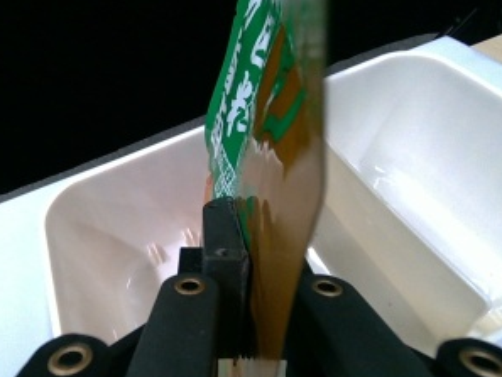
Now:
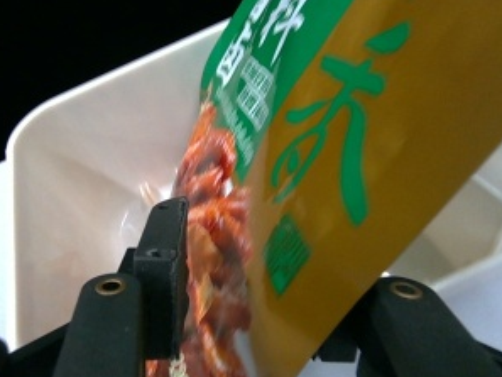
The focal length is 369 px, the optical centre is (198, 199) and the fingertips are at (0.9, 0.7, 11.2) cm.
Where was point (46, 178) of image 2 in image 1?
[67, 247]
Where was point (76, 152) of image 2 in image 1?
[94, 220]
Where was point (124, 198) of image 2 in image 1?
[131, 256]
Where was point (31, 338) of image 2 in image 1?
out of view
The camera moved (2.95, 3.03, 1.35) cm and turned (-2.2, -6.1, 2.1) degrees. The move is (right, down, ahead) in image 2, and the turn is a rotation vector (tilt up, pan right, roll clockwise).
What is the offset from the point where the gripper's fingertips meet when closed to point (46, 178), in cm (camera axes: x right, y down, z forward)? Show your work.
Same point in image 1: (67, 247)
Lens distortion: small
With the camera's turn undone = (67, 247) rotated by (2.2, 6.1, -2.1) degrees = (112, 235)
Shift in x = 112 - 46 = 66 px
Pixels from centre = 112 - 198 = -86 px
Depth = (focal length · move right - pixels from centre · move ahead) / shift = (369 · 2.95 - (-86) · 1.35) / 66 = (1088.55 - (-116.1)) / 66 = 1204.65 / 66 = 18.3 cm
Right of the camera = (x - centre x) · depth / focal length = (46 - 198) · 18.3 / 369 = -7.5 cm
Down from the camera = (y - centre y) · depth / focal length = (178 - 199) · 18.3 / 369 = -1.0 cm
Offset = (right, down, depth) - fingertips = (-7.5, -1.0, 18.3) - (0.9, 0.7, 11.2) = (-8.4, -1.7, 7.1) cm
Is that point where the fingertips would close? no
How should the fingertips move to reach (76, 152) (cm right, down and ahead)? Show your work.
Same point in image 1: (94, 220)
Lens distortion: small
With the camera's turn undone = (94, 220) rotated by (2.2, 6.1, -2.1) degrees = (136, 208)
Shift in x = 136 - 76 = 60 px
Pixels from centre = 136 - 198 = -62 px
Depth = (focal length · move right - pixels from centre · move ahead) / shift = (369 · 2.95 - (-62) · 1.35) / 60 = (1088.55 - (-83.7)) / 60 = 1172.25 / 60 = 19.5 cm
Right of the camera = (x - centre x) · depth / focal length = (76 - 198) · 19.5 / 369 = -6.4 cm
Down from the camera = (y - centre y) · depth / focal length = (152 - 199) · 19.5 / 369 = -2.5 cm
Offset = (right, down, depth) - fingertips = (-6.4, -2.5, 19.5) - (0.9, 0.7, 11.2) = (-7.3, -3.2, 8.3) cm
Is that point where the fingertips would close? no
